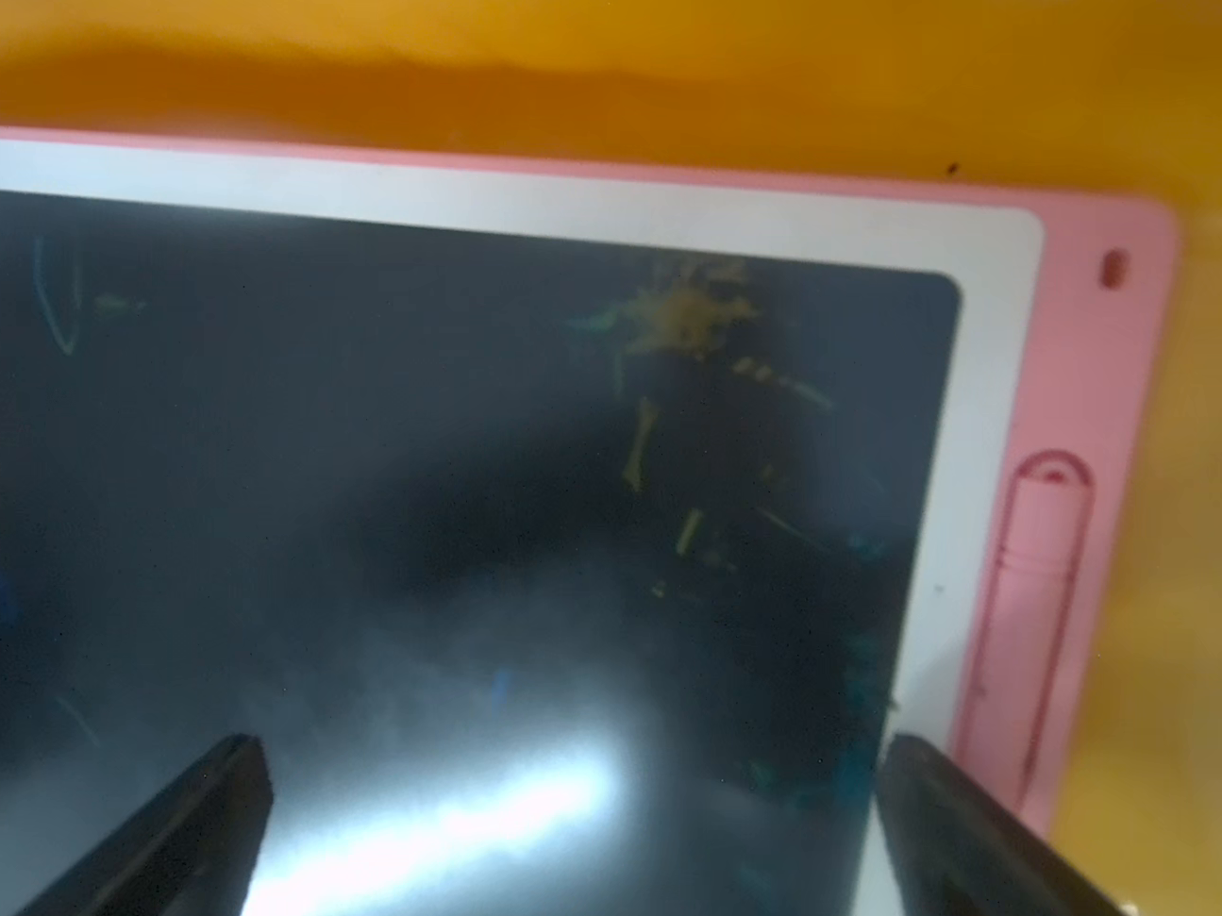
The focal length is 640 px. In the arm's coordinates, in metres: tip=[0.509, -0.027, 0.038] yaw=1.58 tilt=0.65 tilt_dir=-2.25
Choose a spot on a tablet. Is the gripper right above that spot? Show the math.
Tablet: pixel (510, 482)
Going straight down, the gripper lands at: (603, 758)
Offset right in the image ≈ -0.015 m
Offset up in the image ≈ 0.039 m
Image right, in the arm's axes = (cos(yaw), sin(yaw)) = (cos(1.58), sin(1.58)) = (-0.009, 1.000)
Image up, in the arm's axes = (-sin(yaw), cos(yaw)) = (-1.000, -0.009)
Move = offset right × image right + offset up × image up = -0.015 × (-0.009, 1.000) + 0.039 × (-1.000, -0.009) = (-0.039, -0.015) m
Target = tip + move = (0.509, -0.027) + (-0.039, -0.015) = (0.470, -0.042) m
Distance to move = √((-0.039)² + (-0.015)²) = 0.042 m
Lined up (within 0.02 m)? 0.042 ≥ 0.02, so no
